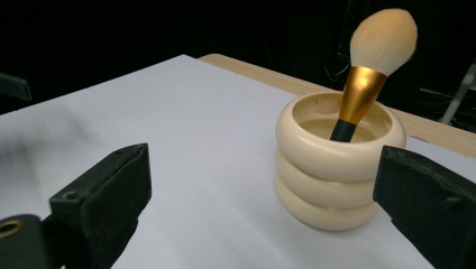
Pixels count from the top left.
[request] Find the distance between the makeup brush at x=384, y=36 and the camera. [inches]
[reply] 7.4in, roughly.
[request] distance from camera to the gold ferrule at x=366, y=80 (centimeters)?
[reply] That's 19.9cm.
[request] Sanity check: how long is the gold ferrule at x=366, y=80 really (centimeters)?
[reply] Looks like 4.6cm.
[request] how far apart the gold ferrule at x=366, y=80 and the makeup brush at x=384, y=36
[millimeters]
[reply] Close to 35mm.
